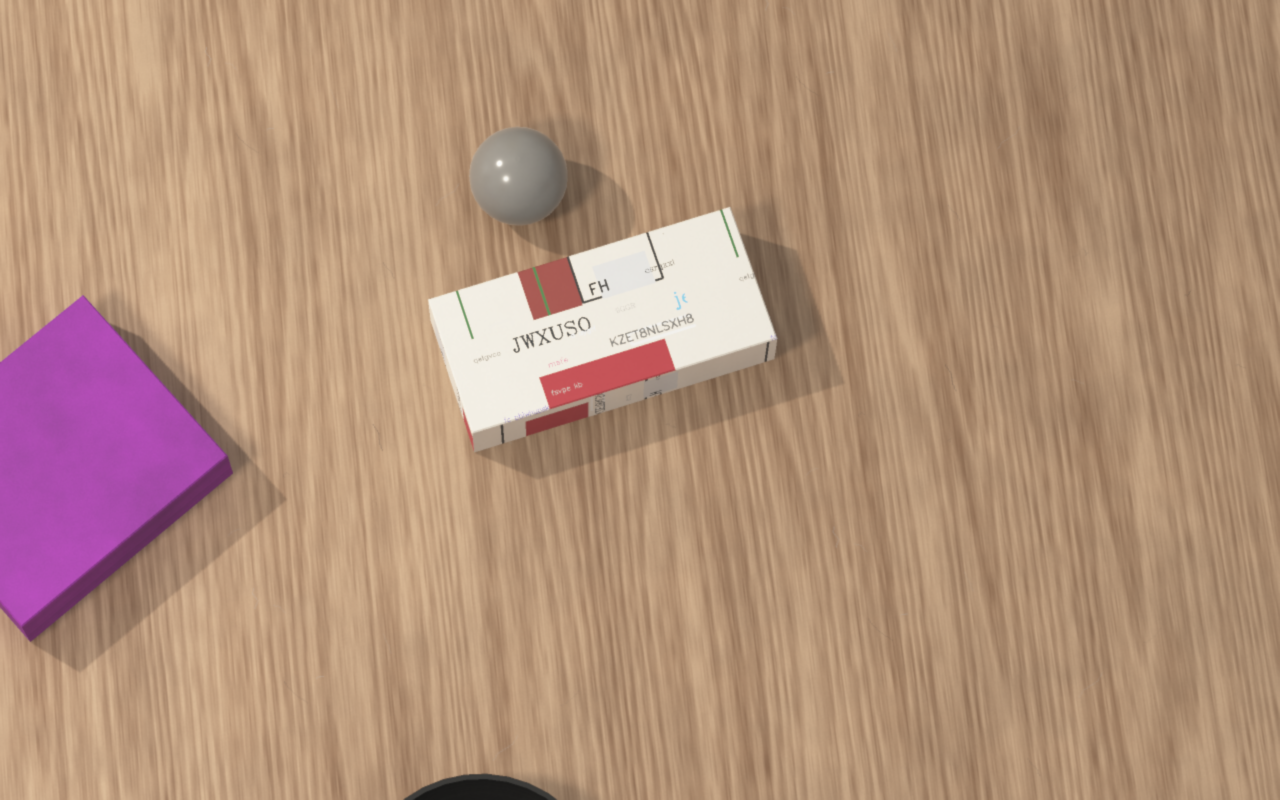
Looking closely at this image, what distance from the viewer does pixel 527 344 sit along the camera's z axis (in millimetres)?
2245

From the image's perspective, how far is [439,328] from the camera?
7.374ft

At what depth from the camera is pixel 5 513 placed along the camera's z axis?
221.5cm

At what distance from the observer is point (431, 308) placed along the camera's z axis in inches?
88.65

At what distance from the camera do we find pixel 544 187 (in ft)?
7.43

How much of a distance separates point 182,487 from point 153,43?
0.938ft

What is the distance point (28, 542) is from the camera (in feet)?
7.25

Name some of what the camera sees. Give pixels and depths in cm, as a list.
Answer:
- box (602, 329): 224.9 cm

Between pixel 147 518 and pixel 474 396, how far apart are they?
195mm

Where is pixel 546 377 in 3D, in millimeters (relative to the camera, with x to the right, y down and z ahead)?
(-53, -13, 2240)

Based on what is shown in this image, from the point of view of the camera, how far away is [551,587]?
224.5cm

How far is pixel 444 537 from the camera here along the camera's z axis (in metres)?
2.25

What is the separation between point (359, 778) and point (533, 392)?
0.24 m

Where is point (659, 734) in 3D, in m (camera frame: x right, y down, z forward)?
(0.011, 0.187, 2.220)

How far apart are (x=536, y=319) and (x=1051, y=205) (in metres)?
0.31
